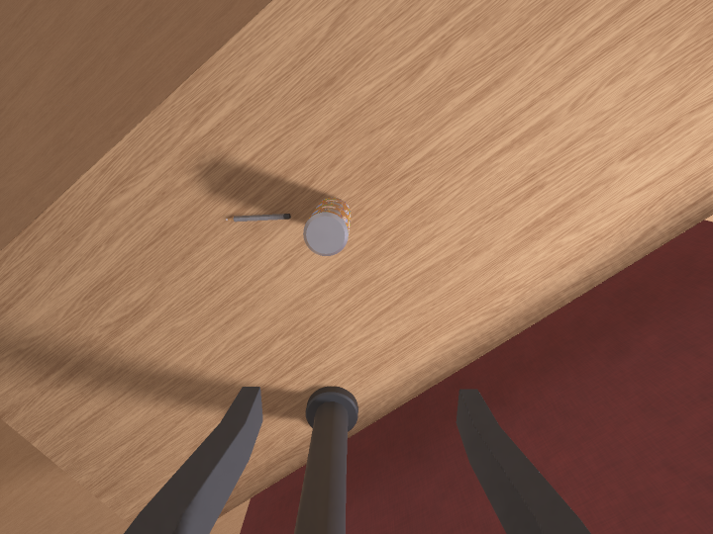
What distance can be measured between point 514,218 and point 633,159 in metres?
0.18

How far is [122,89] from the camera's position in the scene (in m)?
1.15

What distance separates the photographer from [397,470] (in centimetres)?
82.5

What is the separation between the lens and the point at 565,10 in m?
0.51

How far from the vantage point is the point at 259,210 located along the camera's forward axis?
587mm

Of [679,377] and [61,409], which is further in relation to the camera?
[61,409]

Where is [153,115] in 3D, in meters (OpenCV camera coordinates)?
(-0.280, -0.210, 0.549)

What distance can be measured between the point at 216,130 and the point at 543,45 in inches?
17.75

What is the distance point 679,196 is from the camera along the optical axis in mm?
574

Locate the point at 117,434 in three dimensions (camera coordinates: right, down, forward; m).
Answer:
(-0.430, 0.302, 0.714)

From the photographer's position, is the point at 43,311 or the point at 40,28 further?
the point at 40,28

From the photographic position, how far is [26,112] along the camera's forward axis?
1.17m

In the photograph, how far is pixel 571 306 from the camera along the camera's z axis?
892 mm

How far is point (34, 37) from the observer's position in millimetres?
1107

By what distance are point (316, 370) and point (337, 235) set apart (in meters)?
0.30

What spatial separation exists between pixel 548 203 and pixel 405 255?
220 mm

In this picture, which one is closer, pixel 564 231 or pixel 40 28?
pixel 564 231
